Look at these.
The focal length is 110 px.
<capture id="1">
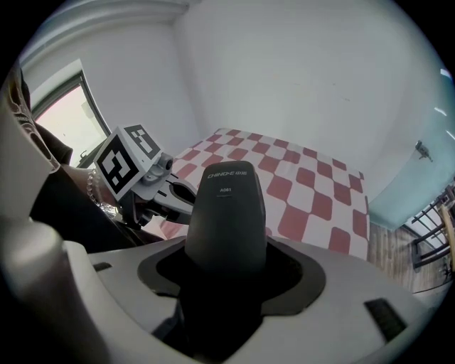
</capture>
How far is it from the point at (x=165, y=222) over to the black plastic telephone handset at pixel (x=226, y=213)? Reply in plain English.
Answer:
Estimated: 28.2 cm.
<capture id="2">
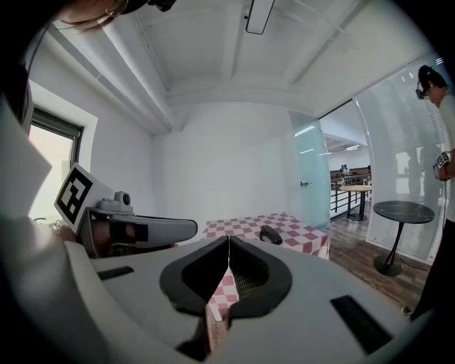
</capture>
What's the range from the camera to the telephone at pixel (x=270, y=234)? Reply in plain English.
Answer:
I'd estimate 58.5 cm.
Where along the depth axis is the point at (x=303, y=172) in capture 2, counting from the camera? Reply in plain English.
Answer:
163.2 cm.
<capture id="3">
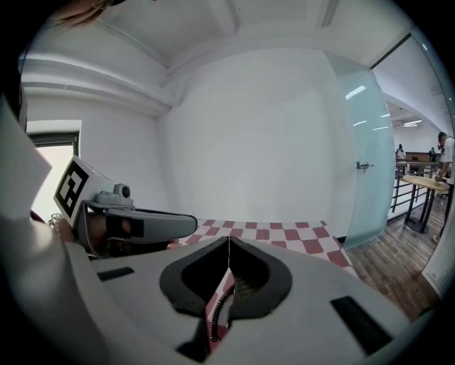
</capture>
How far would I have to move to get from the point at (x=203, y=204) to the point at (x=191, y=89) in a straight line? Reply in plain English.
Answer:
My estimate is 150.7 cm.
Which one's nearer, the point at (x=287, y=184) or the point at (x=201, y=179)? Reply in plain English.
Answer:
The point at (x=287, y=184) is nearer.
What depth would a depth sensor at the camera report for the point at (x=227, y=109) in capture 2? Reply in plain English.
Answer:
About 157.8 cm from the camera.
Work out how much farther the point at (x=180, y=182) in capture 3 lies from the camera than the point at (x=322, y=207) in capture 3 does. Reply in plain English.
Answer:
Around 45.3 cm, I think.
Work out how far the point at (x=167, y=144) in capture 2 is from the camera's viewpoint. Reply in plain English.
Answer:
Approximately 150.4 cm.
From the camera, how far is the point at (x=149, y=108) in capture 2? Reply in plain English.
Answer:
Estimated at 91.6 cm.
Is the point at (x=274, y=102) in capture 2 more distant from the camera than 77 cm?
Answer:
yes
